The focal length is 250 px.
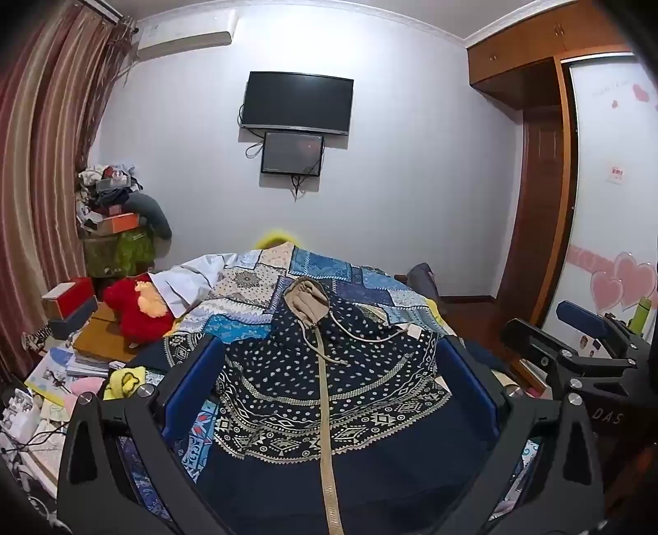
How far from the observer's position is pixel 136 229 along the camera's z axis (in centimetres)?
134.4

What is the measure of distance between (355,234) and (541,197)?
5.755 feet

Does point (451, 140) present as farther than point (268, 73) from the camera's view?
Yes

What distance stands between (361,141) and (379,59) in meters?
0.755

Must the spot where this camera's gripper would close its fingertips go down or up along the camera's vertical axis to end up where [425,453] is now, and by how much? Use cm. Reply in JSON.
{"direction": "down", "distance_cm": 20.9}

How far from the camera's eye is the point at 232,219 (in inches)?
67.60

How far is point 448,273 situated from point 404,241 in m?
0.573

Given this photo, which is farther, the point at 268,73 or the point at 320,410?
the point at 268,73

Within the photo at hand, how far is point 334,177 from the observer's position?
68.27 inches

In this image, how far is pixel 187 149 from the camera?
1.494 metres

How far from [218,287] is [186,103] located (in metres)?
1.541

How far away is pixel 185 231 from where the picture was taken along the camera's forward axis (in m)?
1.679

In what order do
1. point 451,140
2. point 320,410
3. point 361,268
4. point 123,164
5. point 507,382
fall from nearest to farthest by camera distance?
1. point 320,410
2. point 507,382
3. point 361,268
4. point 123,164
5. point 451,140

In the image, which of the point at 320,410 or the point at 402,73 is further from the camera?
the point at 402,73

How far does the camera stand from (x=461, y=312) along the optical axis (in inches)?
81.58

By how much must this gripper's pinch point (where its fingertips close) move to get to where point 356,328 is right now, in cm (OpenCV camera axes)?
(7.1, 12.8, 50.7)

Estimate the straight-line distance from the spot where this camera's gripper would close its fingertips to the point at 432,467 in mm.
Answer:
267

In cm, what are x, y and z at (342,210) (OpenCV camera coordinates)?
(10.1, -40.2, 181.9)

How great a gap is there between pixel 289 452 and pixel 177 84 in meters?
2.231

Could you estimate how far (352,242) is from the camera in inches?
75.00

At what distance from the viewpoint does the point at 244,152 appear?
5.199 feet

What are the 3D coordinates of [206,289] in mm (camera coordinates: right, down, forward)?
(-436, 88, 825)

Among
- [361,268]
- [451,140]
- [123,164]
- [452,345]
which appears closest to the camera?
[452,345]

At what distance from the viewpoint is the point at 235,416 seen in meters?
0.401

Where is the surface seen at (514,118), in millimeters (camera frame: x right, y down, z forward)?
(1884, -1487, 1720)

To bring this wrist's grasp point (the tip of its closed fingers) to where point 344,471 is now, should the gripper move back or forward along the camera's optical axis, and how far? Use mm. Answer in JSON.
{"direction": "forward", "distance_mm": 103}

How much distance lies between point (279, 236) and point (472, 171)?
172.5 cm
